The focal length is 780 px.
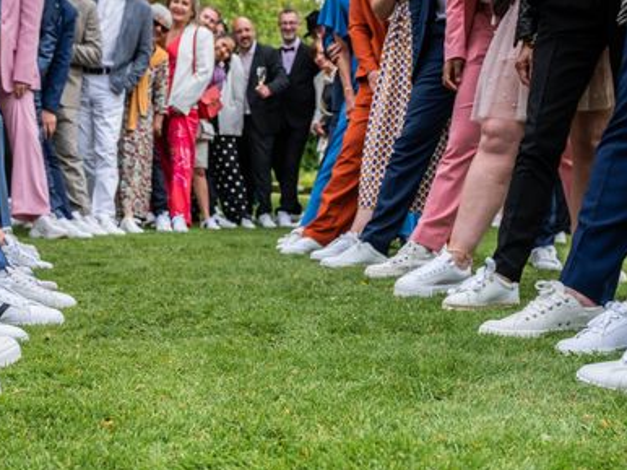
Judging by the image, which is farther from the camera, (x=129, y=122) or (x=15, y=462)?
(x=129, y=122)

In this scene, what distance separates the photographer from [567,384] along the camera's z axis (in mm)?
1923

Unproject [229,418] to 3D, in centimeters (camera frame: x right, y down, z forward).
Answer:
(-18, 39, 162)

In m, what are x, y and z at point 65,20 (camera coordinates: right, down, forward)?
(-1.95, -1.68, 6.25)

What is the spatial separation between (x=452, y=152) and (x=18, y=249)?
2409mm

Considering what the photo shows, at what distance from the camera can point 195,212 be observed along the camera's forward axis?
9.79 m

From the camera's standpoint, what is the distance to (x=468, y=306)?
3036 millimetres

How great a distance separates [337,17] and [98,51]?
7.30ft

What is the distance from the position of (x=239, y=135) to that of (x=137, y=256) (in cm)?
471

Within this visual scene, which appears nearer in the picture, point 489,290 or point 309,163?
point 489,290

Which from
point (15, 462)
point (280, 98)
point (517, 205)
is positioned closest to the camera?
point (15, 462)

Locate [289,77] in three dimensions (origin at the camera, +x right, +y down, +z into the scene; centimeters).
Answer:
(-29, -191, 961)

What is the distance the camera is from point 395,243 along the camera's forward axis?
607 centimetres

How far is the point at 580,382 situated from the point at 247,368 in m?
0.87

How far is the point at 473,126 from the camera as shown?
3.82 m

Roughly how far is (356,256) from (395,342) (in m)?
2.06

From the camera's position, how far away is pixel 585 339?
2.27 metres

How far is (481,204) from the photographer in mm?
3368

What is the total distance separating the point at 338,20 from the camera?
6.18m

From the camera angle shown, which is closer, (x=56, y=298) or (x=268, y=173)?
(x=56, y=298)

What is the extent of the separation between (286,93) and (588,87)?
6802mm

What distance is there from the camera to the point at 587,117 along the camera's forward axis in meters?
3.20

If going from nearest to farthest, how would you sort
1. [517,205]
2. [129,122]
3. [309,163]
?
[517,205], [129,122], [309,163]
